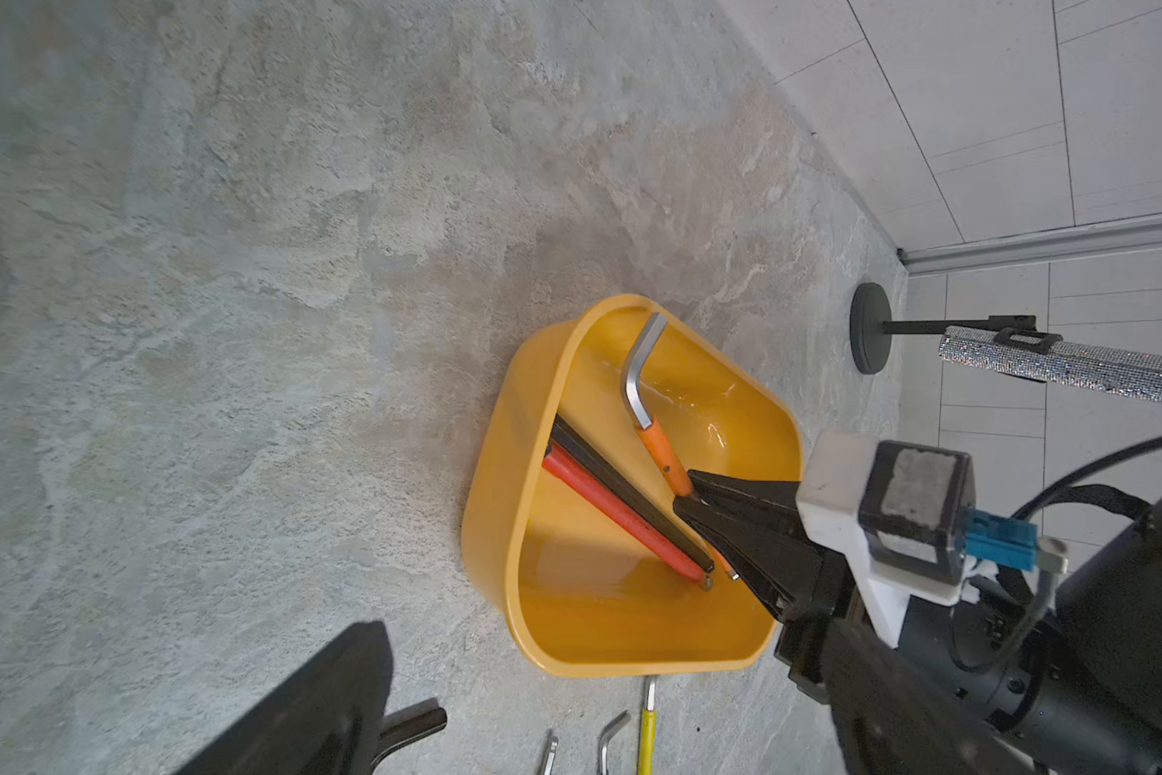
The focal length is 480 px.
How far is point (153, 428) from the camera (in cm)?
15.9
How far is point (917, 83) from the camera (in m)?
0.456
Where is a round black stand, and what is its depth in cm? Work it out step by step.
Position in the image: (869, 311)
Endpoints: (870, 283), (870, 373)
Apparent span = 373 − 283 = 90 px
Physical span ≈ 10.9 cm
Distance from the camera = focal length × physical span / apparent span = 480 × 10.9 / 90 = 58.1 cm
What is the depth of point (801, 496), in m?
0.177
